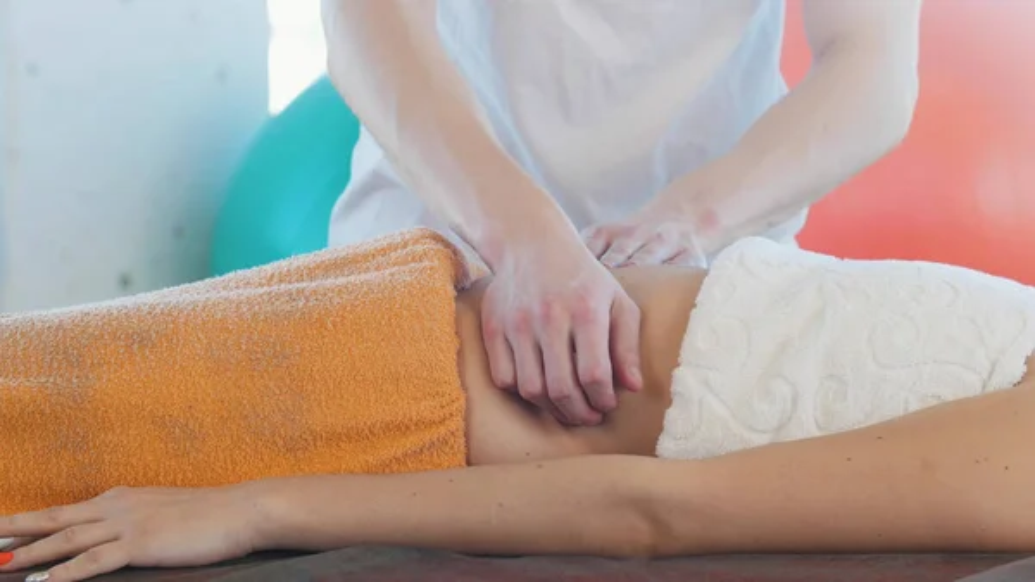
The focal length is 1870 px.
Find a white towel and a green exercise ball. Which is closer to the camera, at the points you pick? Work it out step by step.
White towel: pixel (837, 346), depth ≈ 112.3 cm
Green exercise ball: pixel (287, 183), depth ≈ 206.1 cm
Compare the depths: 112.3 < 206.1
Closer to the camera: white towel
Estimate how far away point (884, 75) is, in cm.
158.6
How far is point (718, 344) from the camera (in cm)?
114.4
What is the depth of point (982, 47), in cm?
197.0
